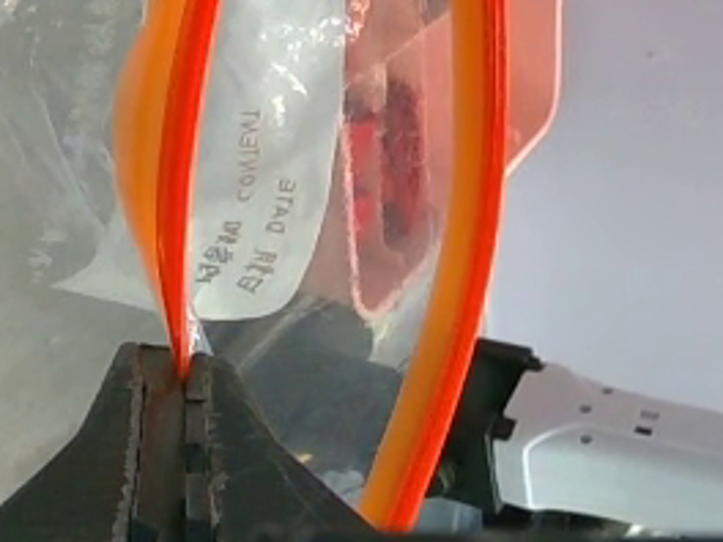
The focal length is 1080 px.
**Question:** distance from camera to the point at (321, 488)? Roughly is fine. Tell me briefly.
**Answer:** Roughly 9 centimeters.

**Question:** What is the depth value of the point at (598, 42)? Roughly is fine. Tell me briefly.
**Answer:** Looks like 79 centimeters.

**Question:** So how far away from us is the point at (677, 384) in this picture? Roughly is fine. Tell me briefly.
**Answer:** I'd estimate 91 centimeters.

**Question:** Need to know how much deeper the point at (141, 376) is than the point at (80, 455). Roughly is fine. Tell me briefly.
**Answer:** Roughly 3 centimeters farther from the camera.

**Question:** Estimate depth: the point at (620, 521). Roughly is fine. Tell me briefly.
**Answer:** I'd estimate 56 centimeters.

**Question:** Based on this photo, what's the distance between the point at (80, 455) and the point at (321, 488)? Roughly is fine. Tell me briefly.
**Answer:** Around 2 centimeters.

